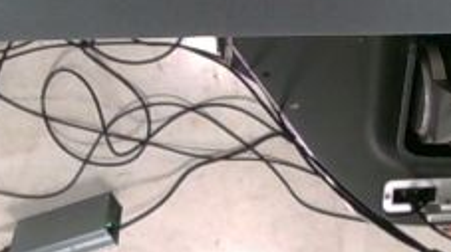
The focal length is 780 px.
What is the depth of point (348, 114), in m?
0.98
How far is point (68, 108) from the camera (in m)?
1.35
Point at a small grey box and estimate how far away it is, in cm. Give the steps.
Pixel: (88, 225)
Edges: (10, 248), (121, 215)
Size in the image = √((121 − 10)² + (248 − 215)²) = 116 px
Real size ≈ 21.9 cm
Depth = focal length × real size ÷ size in the image = 780 × 21.9 ÷ 116 = 147.3 cm
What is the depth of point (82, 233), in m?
1.41
